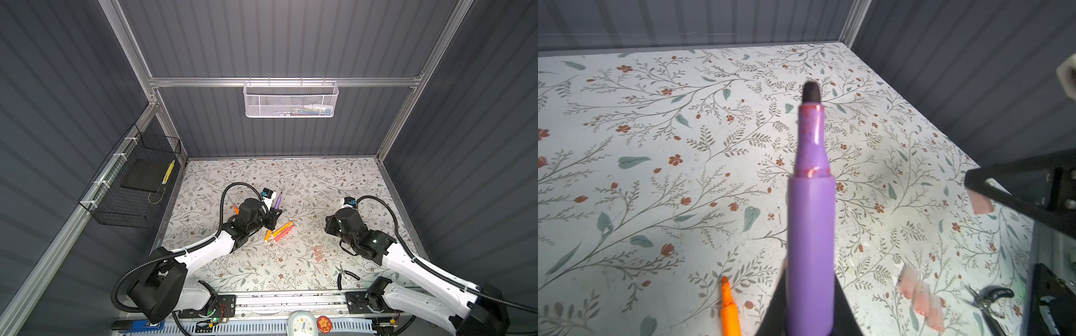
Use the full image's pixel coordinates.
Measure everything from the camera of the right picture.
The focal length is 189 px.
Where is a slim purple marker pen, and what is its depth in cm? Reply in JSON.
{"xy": [811, 217], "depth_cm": 5.3}
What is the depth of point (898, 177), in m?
0.376
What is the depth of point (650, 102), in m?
0.291
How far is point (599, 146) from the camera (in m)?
0.234
